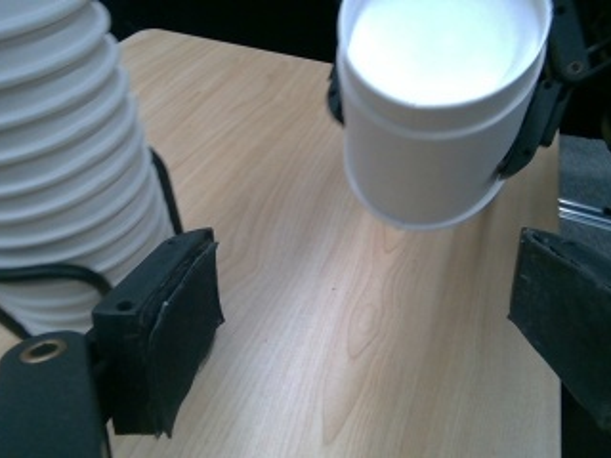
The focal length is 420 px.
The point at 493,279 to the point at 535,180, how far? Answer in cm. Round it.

My estimate is 14 cm.

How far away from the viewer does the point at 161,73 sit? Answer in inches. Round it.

The camera is 21 in from the point at 161,73.

